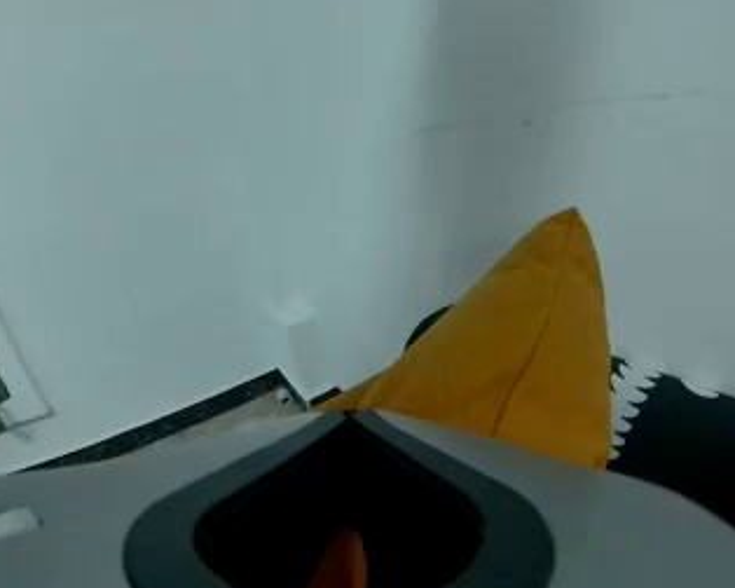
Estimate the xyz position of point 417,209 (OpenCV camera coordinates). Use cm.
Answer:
(8.6, -14.2, 57.9)

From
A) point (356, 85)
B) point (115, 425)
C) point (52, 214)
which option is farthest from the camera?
point (115, 425)

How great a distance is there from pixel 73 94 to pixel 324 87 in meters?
0.82

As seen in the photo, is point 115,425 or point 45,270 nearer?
point 45,270

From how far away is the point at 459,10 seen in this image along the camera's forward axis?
14.13 inches

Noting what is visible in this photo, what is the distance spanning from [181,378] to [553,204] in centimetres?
135.2

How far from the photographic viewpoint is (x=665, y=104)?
0.24 meters

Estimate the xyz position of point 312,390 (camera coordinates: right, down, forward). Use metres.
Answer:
(-0.194, 0.345, 1.245)

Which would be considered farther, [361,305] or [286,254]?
[286,254]

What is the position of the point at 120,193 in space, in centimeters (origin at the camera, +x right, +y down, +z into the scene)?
(-78.0, -29.8, 93.6)

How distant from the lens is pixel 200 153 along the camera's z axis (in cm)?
102.6

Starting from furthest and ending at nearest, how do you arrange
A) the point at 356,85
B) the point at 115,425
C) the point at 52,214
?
the point at 115,425
the point at 52,214
the point at 356,85

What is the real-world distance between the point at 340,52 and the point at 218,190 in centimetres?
71.4

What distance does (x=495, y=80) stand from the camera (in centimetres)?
37.3

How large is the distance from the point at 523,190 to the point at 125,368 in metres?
1.35

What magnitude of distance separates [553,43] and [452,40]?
0.478ft

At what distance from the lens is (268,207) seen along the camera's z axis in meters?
1.09

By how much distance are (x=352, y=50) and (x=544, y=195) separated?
428 mm

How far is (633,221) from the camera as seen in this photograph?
1.024ft

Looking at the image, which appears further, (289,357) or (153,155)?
(289,357)

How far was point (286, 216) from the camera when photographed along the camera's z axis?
3.280 feet

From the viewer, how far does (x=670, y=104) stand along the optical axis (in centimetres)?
23.7

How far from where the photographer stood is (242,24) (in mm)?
833
